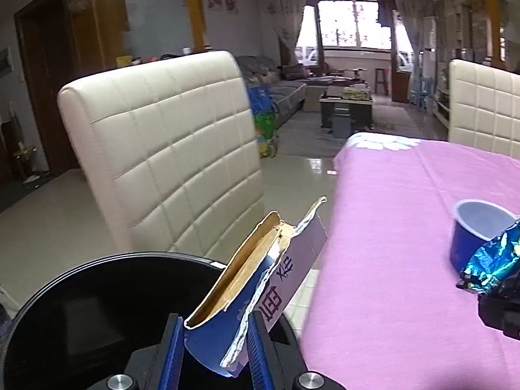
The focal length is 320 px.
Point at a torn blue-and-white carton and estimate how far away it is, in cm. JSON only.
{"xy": [265, 273], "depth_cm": 13.4}
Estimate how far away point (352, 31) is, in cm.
423.3
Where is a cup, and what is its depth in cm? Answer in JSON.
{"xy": [477, 221], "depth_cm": 24.3}
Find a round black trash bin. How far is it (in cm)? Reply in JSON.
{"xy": [76, 334], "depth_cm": 24.6}
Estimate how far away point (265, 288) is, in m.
0.130
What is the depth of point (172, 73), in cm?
40.5
